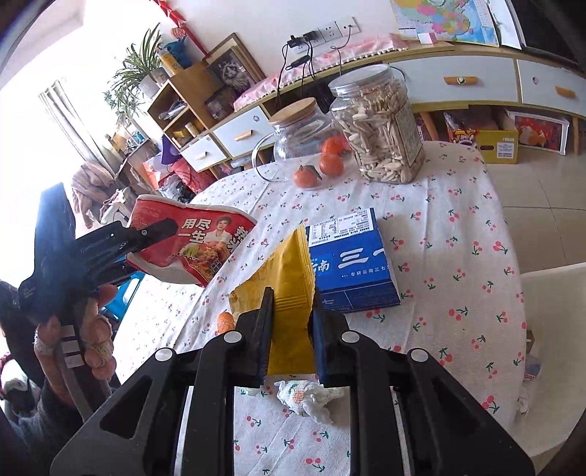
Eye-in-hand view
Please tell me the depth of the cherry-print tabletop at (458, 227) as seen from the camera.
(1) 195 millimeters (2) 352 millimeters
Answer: (1) 195 millimeters
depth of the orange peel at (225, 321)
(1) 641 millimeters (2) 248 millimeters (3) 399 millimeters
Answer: (2) 248 millimeters
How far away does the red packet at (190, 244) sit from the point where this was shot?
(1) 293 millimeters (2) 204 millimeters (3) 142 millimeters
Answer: (2) 204 millimeters
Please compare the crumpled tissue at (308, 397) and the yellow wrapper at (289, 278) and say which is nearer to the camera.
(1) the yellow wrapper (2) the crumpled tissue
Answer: (1) the yellow wrapper
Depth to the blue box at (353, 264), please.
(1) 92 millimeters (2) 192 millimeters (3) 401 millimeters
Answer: (2) 192 millimeters
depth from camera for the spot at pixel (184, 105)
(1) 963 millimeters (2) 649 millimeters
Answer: (1) 963 millimeters
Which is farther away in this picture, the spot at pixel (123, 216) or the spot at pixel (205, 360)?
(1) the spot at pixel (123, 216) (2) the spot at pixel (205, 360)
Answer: (1) the spot at pixel (123, 216)
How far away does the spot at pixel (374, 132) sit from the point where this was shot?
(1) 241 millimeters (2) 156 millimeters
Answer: (1) 241 millimeters
